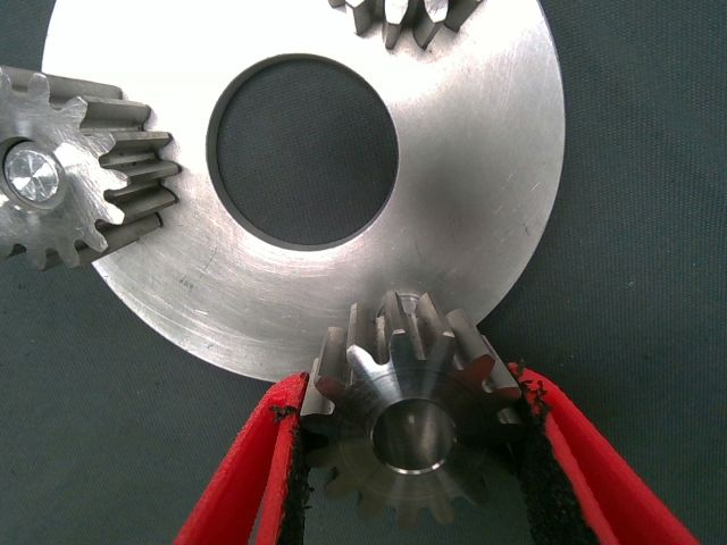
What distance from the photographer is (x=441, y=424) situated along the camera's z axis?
7.8 centimetres

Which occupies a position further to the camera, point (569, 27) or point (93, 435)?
point (93, 435)

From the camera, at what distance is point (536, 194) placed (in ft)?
0.397

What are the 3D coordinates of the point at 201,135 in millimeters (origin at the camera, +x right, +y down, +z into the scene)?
(-45, -35, 116)

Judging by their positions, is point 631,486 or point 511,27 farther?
point 511,27

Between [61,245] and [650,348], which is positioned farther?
[650,348]

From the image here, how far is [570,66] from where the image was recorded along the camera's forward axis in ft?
0.383

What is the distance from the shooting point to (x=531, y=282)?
0.133 meters

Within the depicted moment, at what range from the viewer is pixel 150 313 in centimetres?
13.0

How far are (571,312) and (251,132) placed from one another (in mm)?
110

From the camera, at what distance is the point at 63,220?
9.5 centimetres

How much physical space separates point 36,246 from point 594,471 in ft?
0.390

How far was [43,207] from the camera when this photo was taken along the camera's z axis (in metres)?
0.095

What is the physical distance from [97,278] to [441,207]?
0.106 meters

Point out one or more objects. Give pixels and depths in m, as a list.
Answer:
- disc [477,172]: 0.119 m

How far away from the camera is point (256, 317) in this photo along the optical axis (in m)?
0.130

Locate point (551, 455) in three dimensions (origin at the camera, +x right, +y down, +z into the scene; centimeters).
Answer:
(2.9, 3.0, 6.9)

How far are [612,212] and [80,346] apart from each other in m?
0.171
